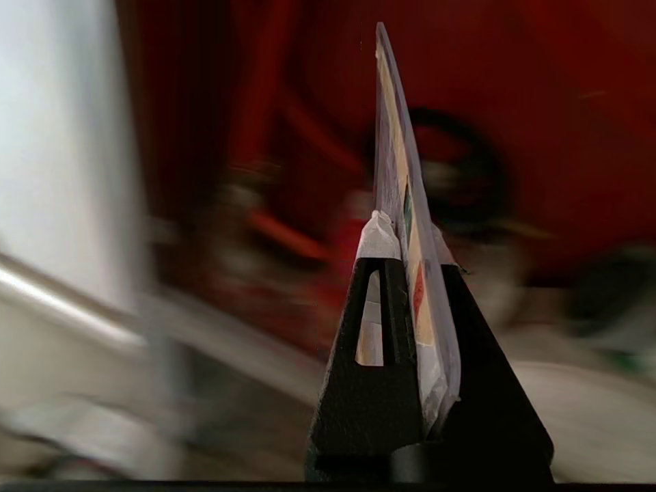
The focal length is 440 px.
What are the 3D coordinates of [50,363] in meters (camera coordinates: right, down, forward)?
(-0.804, 0.344, 1.354)

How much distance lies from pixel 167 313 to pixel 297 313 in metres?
0.144

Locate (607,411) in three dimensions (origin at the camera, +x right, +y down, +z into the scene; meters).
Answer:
(0.251, 0.149, 0.374)

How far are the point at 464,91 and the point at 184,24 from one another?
21.9 cm

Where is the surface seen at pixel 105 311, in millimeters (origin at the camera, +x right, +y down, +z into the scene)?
(-613, 183, 1281)

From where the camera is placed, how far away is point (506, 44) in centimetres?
31.2

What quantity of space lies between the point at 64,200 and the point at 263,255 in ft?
1.973

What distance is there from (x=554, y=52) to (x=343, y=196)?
22.2cm

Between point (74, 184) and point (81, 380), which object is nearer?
point (74, 184)

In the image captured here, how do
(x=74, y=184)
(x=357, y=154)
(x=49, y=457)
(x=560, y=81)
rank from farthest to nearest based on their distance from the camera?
(x=49, y=457), (x=74, y=184), (x=357, y=154), (x=560, y=81)

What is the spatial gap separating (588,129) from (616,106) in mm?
26

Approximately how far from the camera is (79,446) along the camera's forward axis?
125.8cm

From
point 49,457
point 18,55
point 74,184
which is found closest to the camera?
point 18,55

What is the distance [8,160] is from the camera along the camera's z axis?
34.02 inches

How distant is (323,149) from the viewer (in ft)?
1.395

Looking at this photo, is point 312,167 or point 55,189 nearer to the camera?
point 312,167

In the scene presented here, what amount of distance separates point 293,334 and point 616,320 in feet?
1.056

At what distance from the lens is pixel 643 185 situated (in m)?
0.341

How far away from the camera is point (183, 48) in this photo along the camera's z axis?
34.4 centimetres

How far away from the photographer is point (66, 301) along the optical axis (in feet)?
4.251

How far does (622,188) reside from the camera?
35.0cm

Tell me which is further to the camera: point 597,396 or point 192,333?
point 192,333

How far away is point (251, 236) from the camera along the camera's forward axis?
46.7 centimetres
